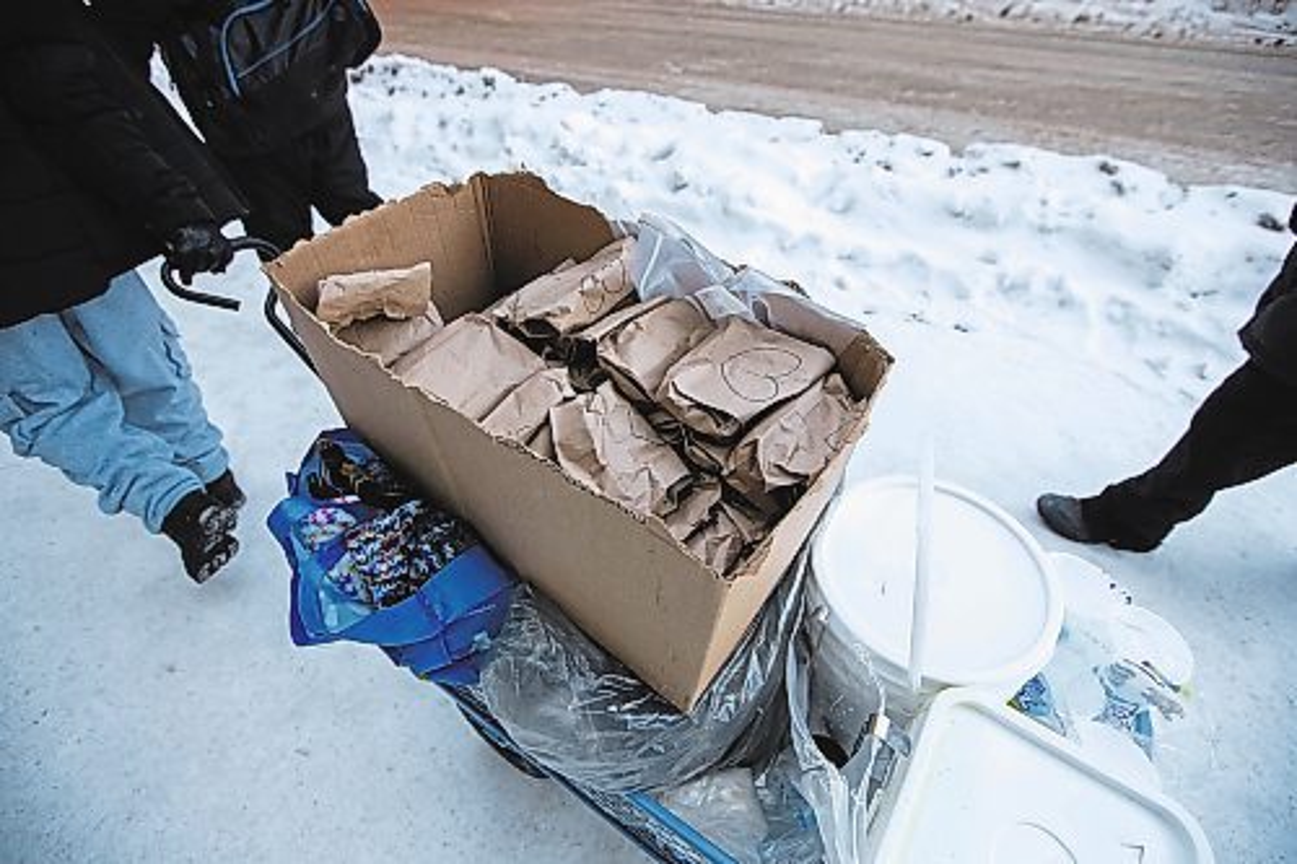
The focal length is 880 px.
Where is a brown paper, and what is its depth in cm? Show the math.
Location: (740, 377)
Edge pixels: (660, 403), (823, 348)
Apparent size = sqrt((823 - 660)^2 + (403 - 348)^2) = 172 px
Physical size ≈ 20.1 cm
Distance from the camera = focal length * physical size / apparent size = 880 * 20.1 / 172 = 102.8 cm
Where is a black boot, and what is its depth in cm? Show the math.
Location: (1085, 522)
Edge pixels: (1036, 502), (1155, 548)
Apparent size = sqrt((1155 - 1036)^2 + (548 - 502)^2) = 128 px
Physical size ≈ 27.0 cm
Distance from the camera = focal length * physical size / apparent size = 880 * 27.0 / 128 = 185.6 cm
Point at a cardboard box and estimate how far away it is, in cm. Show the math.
Location: (504, 470)
Edge pixels: (354, 221), (732, 647)
Apparent size = sqrt((732 - 354)^2 + (647 - 221)^2) = 570 px
Physical size ≈ 66.4 cm
Distance from the camera = focal length * physical size / apparent size = 880 * 66.4 / 570 = 102.5 cm
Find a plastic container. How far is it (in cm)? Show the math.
Location: (963, 598)
Edge pixels: (815, 585), (1062, 611)
Apparent size = sqrt((1062 - 815)^2 + (611 - 585)^2) = 248 px
Physical size ≈ 28.8 cm
Distance from the camera = focal length * physical size / apparent size = 880 * 28.8 / 248 = 102.2 cm
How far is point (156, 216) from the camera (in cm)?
136.6
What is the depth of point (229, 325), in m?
2.51
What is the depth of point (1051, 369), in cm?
223.7
